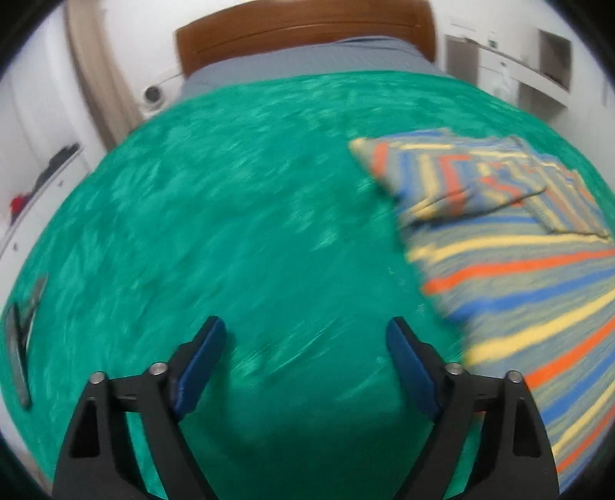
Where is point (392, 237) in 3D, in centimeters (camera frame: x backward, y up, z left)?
(-15.3, 1.1, -6.0)

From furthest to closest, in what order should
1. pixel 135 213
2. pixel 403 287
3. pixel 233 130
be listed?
pixel 233 130 → pixel 135 213 → pixel 403 287

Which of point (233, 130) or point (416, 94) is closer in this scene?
point (233, 130)

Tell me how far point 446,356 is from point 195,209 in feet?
0.748

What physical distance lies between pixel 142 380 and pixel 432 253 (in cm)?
16.2

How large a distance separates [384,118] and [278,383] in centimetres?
35.9

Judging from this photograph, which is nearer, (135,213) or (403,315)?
(403,315)

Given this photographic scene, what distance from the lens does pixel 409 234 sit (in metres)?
0.148

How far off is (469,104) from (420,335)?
1.841 feet

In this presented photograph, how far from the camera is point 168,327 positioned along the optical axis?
0.131 metres

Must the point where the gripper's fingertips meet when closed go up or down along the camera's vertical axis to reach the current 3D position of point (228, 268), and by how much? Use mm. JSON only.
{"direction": "up", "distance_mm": 25}

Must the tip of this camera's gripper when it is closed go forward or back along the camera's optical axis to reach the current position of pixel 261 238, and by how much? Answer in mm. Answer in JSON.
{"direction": "forward", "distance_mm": 38}

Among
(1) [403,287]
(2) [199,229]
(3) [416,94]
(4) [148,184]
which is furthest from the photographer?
(3) [416,94]

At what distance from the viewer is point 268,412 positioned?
9.5 centimetres

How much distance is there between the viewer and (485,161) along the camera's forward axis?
0.207m

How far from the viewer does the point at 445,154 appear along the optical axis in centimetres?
22.0

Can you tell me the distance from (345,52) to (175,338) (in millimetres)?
1365

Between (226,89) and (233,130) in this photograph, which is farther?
(226,89)

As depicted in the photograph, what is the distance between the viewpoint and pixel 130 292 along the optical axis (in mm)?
153

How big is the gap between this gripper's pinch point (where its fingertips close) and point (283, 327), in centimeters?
1.3

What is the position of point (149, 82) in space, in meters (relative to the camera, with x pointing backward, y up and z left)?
(-1.207, 1.366, 1.230)

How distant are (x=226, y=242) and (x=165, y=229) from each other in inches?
3.07

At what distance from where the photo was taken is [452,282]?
0.119m

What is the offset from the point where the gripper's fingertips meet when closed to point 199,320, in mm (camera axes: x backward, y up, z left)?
(-1, -6, 64)

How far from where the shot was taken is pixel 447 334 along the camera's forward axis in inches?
4.17

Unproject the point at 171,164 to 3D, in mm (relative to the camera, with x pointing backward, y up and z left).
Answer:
(-294, 134, 196)

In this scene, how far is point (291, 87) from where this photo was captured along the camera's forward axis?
534 millimetres
